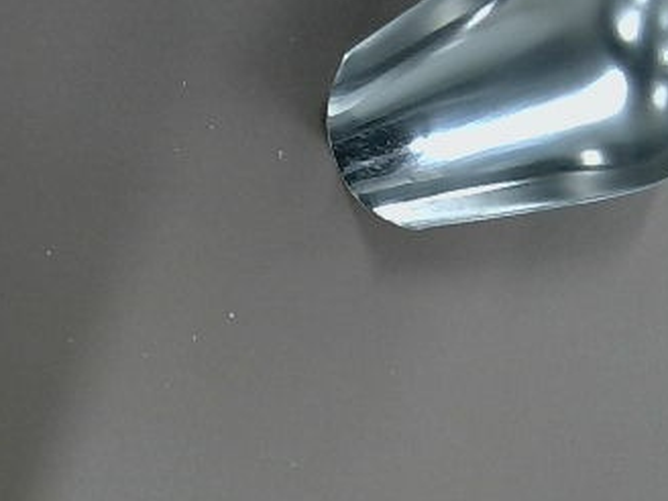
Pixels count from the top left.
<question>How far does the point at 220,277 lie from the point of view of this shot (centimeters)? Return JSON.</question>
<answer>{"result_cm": 34.6}</answer>
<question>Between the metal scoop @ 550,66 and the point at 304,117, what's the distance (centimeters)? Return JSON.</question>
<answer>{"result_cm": 9.0}</answer>
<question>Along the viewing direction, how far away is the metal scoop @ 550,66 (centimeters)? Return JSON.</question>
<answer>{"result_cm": 33.9}</answer>
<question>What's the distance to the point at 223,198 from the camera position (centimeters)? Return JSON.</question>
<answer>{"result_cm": 34.7}</answer>
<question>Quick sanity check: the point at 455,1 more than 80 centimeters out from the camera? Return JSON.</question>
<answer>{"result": false}</answer>
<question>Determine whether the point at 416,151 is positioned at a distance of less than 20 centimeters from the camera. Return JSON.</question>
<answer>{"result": false}</answer>
